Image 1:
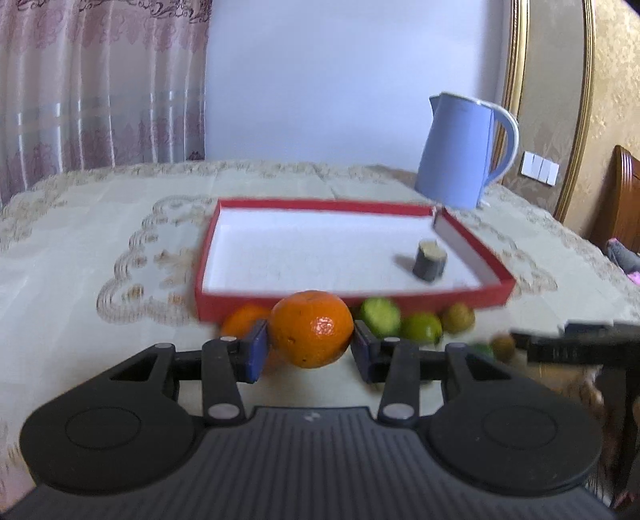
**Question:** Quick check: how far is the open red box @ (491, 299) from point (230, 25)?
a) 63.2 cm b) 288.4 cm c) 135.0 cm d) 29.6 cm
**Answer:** c) 135.0 cm

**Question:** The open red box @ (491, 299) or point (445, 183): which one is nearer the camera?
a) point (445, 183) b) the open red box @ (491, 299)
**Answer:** b) the open red box @ (491, 299)

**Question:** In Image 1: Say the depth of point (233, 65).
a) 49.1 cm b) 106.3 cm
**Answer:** b) 106.3 cm

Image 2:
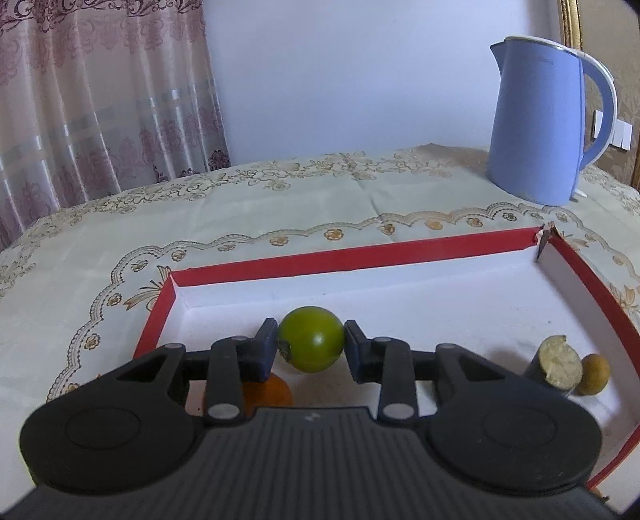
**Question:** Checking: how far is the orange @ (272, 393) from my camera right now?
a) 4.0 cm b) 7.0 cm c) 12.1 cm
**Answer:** c) 12.1 cm

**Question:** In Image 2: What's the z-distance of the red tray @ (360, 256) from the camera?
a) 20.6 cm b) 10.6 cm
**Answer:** a) 20.6 cm

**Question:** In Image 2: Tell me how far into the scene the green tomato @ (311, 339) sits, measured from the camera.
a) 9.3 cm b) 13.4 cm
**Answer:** b) 13.4 cm

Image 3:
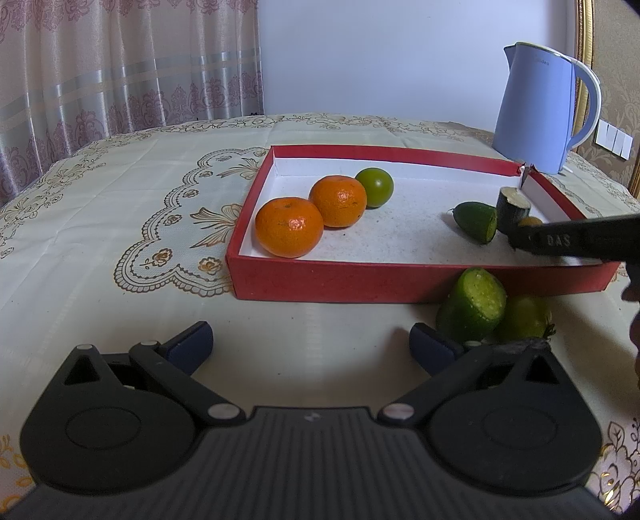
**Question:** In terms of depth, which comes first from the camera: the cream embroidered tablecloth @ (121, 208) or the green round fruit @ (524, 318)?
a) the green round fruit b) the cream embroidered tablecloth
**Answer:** a) the green round fruit

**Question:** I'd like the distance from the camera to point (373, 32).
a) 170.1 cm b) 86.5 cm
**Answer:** b) 86.5 cm

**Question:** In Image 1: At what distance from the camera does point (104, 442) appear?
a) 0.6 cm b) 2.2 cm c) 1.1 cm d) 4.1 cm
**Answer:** d) 4.1 cm

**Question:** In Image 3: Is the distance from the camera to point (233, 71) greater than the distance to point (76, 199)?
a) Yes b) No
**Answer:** a) Yes

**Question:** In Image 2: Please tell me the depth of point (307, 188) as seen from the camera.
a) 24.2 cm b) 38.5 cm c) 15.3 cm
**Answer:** b) 38.5 cm

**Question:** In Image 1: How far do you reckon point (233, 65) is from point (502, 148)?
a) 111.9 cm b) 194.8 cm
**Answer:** a) 111.9 cm

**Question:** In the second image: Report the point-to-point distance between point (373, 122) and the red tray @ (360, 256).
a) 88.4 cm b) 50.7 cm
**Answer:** a) 88.4 cm

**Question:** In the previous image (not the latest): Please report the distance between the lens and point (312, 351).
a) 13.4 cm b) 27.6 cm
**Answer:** a) 13.4 cm

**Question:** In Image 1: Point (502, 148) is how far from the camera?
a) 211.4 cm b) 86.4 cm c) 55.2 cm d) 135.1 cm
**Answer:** b) 86.4 cm

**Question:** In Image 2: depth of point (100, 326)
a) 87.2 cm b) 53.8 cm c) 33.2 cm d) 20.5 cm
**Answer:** d) 20.5 cm

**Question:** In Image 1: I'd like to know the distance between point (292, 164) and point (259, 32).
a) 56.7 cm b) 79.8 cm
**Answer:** b) 79.8 cm

